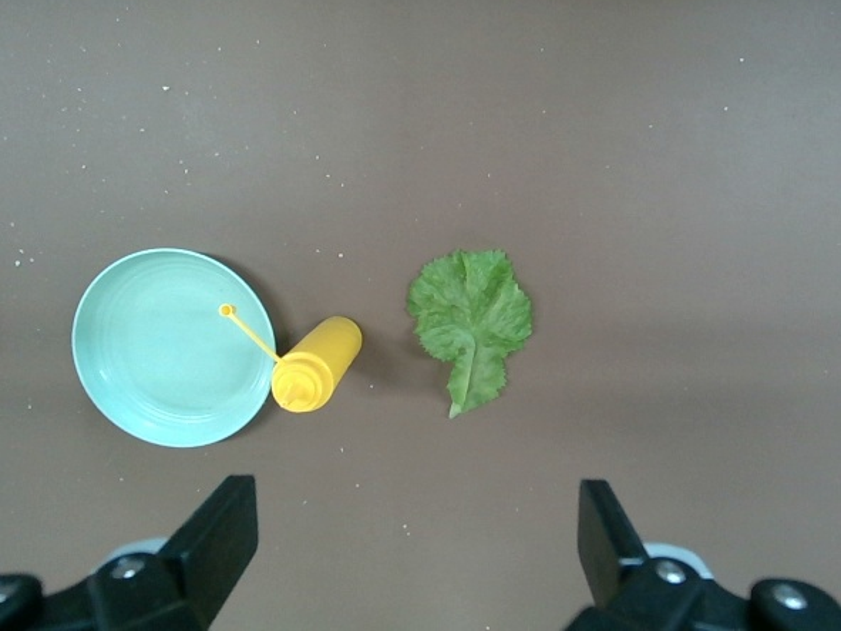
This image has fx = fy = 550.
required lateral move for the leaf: Right.
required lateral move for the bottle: Left.
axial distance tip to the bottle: 24.0 cm.
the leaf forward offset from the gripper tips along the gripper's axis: 37.7 cm.
